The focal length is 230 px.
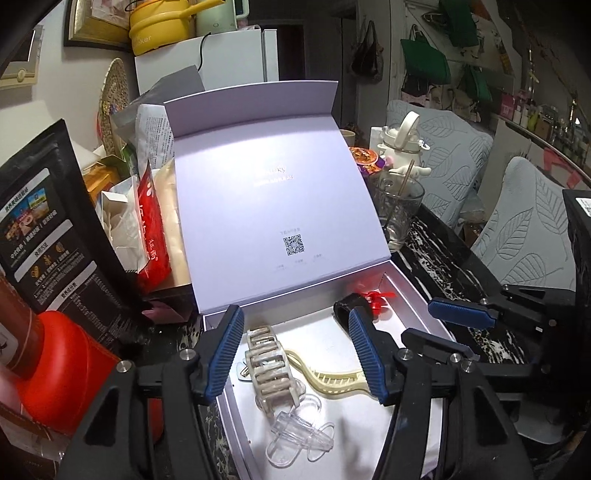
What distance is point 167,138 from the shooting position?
0.285 meters

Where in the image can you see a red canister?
[69, 366]

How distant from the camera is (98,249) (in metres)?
0.157

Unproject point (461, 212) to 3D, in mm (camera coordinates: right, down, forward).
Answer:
(1132, -203, 1243)

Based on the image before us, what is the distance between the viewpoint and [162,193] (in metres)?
0.236

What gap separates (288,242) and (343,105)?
9.593 ft

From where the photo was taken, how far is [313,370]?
7.99 inches

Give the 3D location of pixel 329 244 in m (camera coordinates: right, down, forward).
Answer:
(0.036, 0.005, 0.243)

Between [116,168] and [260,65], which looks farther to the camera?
[260,65]

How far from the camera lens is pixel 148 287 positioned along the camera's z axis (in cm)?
21.1

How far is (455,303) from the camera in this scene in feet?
0.442

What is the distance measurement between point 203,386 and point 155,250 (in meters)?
0.182

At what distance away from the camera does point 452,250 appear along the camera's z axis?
0.346 meters

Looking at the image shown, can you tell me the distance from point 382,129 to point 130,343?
56.4 centimetres

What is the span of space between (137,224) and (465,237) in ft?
5.539

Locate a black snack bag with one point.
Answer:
(50,235)

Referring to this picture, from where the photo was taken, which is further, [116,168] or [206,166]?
[116,168]

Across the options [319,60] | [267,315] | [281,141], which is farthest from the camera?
[319,60]

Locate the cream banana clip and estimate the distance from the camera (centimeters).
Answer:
[332, 377], 19.0 centimeters

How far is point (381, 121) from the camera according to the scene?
1.712 meters
